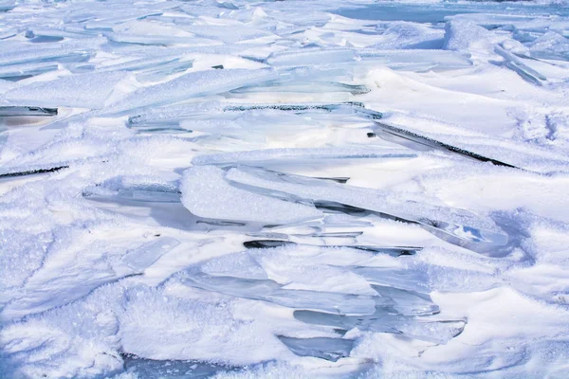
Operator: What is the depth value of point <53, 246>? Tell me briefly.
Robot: 257 centimeters.
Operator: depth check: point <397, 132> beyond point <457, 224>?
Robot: Yes
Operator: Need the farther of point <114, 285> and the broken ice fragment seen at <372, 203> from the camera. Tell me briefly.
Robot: The more distant is the broken ice fragment seen at <372, 203>.
